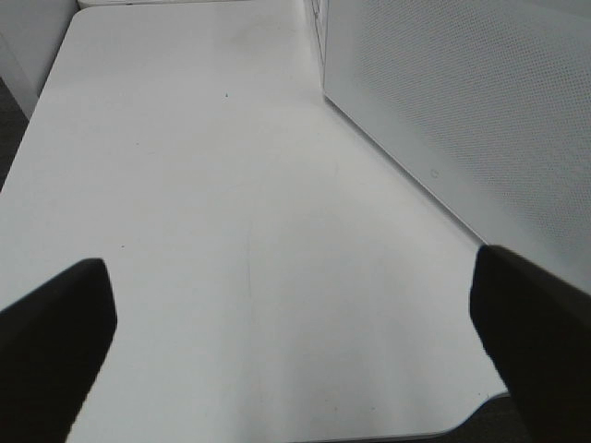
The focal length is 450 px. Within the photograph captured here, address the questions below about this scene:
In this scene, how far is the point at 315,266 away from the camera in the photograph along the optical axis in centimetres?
40.4

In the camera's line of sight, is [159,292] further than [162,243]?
No

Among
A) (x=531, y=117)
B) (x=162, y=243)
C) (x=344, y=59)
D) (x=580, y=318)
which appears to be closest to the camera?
(x=580, y=318)

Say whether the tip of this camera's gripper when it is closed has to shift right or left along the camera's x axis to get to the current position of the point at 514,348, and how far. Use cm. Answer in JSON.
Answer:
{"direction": "right", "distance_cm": 5.0}

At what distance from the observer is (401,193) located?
0.45m

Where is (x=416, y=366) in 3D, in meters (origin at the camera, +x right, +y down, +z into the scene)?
(0.093, 0.126, 0.349)

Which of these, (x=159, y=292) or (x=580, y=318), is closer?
(x=580, y=318)

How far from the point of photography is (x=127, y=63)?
0.60 m

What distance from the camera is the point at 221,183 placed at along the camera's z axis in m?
0.47

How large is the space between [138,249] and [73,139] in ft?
0.58

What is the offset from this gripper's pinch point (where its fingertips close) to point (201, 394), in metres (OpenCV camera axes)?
(-0.068, 0.111, 0.218)

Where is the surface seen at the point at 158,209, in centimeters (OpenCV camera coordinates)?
(-13.2, 0.8, 44.6)

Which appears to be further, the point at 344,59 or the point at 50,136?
the point at 50,136

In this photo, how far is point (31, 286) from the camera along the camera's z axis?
15.59 inches

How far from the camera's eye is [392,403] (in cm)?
33.3

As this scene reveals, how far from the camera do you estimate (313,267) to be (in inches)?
15.89

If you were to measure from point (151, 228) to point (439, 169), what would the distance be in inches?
10.70

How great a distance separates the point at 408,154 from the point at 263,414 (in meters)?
0.27

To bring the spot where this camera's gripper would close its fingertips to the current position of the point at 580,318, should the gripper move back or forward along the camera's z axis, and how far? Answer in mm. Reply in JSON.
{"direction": "back", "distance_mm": 37}

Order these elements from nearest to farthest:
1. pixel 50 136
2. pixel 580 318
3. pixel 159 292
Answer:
1. pixel 580 318
2. pixel 159 292
3. pixel 50 136

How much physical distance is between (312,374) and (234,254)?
0.415 feet

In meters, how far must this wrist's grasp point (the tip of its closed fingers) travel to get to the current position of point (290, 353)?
0.25

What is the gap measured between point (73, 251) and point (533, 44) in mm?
400

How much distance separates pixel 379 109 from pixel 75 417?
0.40 metres

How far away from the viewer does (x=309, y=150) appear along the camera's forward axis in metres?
0.49

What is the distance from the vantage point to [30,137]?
51.2 cm

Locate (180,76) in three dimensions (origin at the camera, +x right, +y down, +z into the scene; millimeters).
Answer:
(-143, -158, 578)
